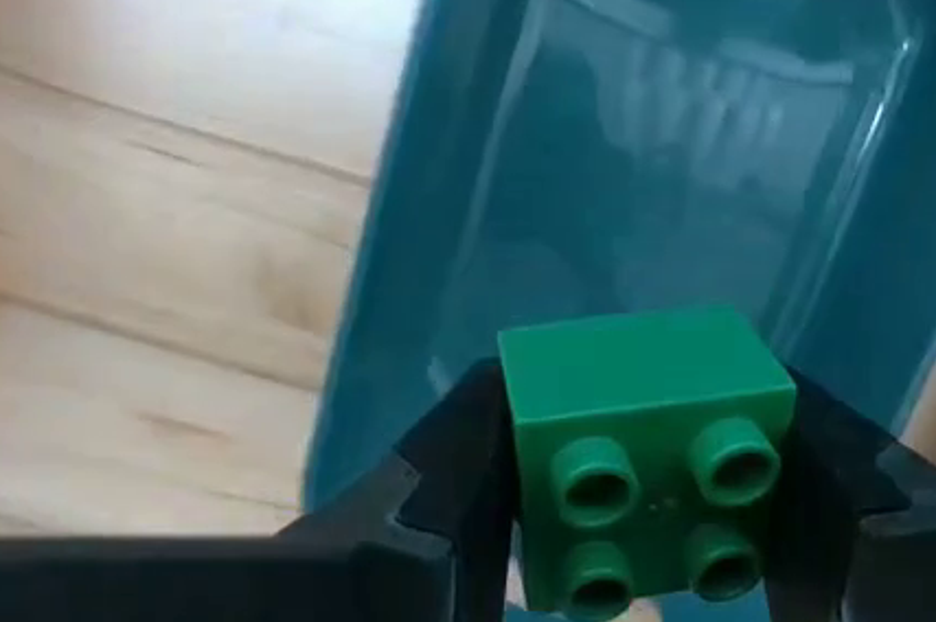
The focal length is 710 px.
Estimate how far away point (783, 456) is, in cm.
7.9
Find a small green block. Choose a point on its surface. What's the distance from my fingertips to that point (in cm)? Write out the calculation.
Where the fingertips would meet: at (603, 394), depth: about 10.9 cm
Small green block: at (649, 456), depth: about 8.3 cm
Forward = object depth - fingertip depth = 8.3 - 10.9 = -2.6 cm
Right of the fingertips: about 0.3 cm
Down from the fingertips: about 0.3 cm
Distance = sqrt(forward^2 + right^2 + down^2) = sqrt((-2.6)^2 + 0.3^2 + 0.3^2) = 2.6 cm
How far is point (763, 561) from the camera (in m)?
0.081
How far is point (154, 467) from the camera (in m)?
0.241
